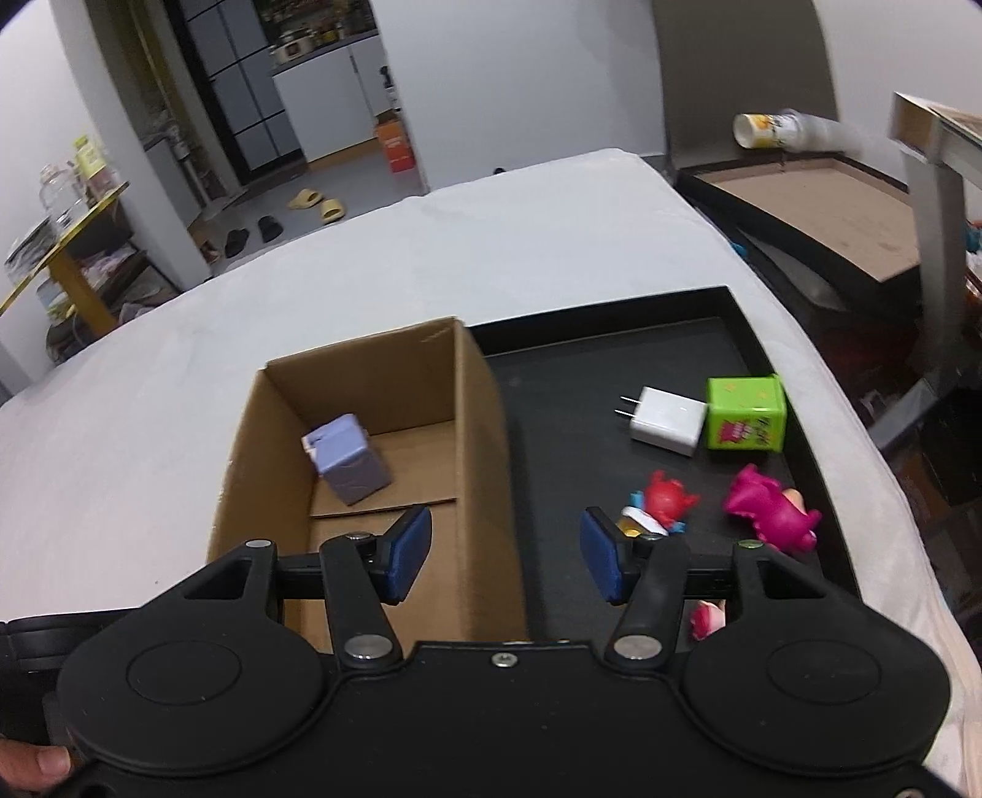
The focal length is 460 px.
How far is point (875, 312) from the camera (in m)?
0.354
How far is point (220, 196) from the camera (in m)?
2.617
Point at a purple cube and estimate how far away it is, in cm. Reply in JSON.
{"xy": [353, 461], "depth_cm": 29.0}
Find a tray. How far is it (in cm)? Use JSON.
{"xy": [571, 369], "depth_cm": 36.3}
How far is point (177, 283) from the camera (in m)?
1.520
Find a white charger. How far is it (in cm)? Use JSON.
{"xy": [666, 421], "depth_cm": 29.5}
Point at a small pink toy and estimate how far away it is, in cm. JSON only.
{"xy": [706, 617], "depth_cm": 21.2}
